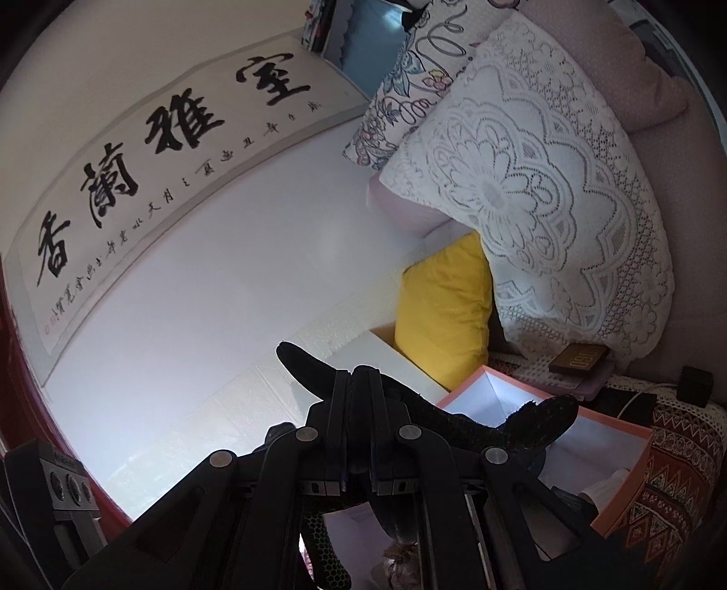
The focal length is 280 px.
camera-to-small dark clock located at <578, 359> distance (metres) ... 0.37
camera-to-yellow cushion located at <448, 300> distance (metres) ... 0.61
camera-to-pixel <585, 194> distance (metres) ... 0.26
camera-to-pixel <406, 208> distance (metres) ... 0.72
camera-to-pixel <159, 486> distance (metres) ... 0.74
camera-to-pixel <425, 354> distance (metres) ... 0.65
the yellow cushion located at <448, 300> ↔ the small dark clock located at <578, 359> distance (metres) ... 0.32
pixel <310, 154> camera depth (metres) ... 0.88
